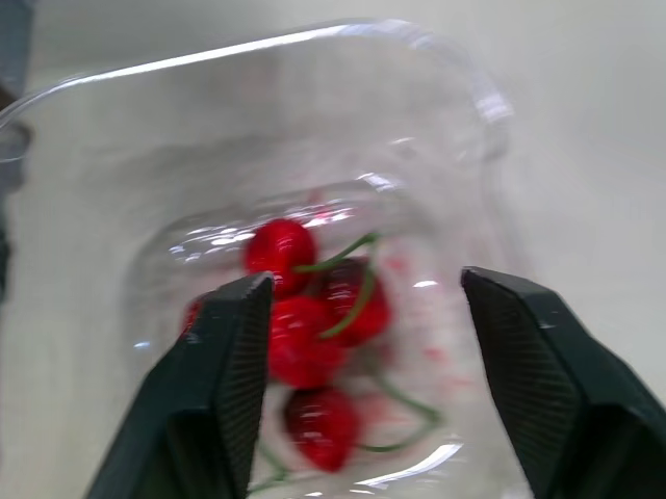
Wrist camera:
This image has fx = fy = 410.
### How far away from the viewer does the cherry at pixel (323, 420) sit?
Close to 14.1 cm.

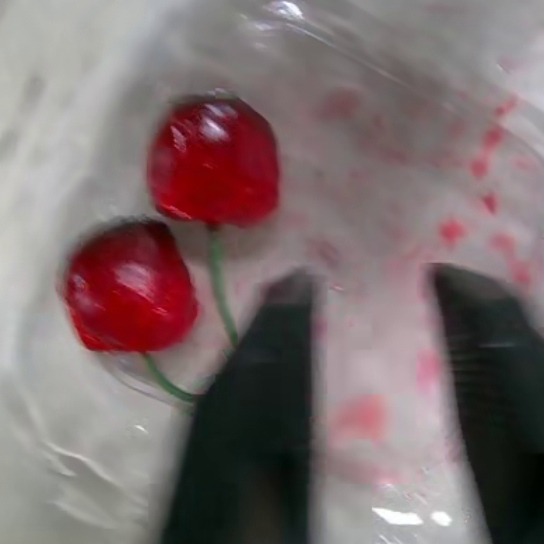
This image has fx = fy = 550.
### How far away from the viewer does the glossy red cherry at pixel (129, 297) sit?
Close to 11.2 cm.

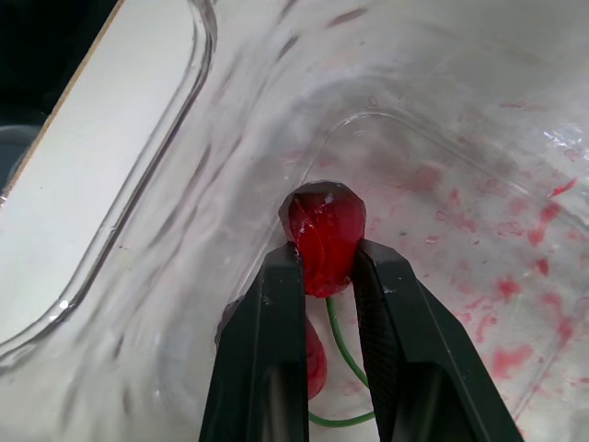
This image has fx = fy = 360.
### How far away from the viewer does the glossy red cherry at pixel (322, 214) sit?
Close to 9.2 cm.

